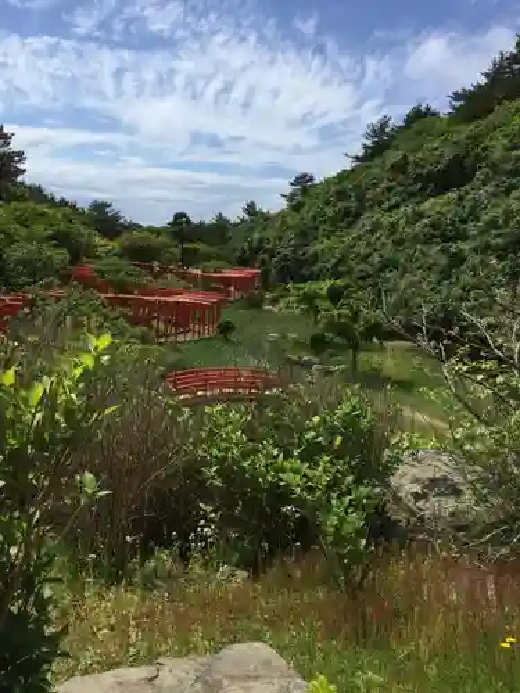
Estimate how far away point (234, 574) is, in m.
4.617
